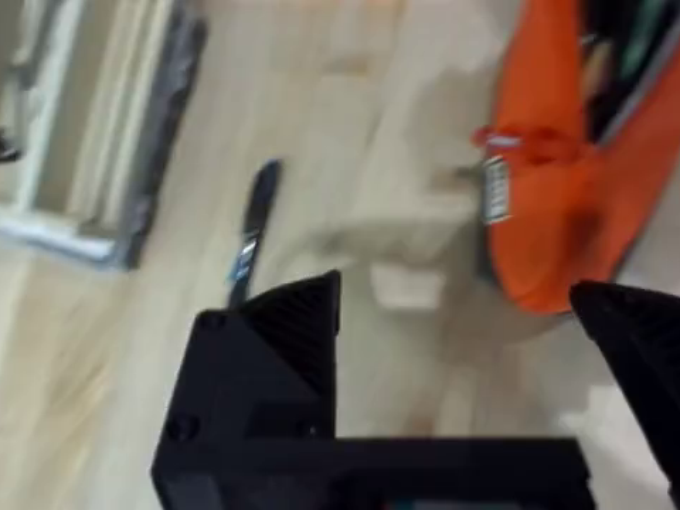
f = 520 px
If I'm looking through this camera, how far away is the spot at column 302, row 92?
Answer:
36.0 cm.
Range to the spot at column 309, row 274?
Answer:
34.9 cm.
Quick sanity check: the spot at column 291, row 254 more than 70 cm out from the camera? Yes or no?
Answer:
No.
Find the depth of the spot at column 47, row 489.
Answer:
37.6 cm.
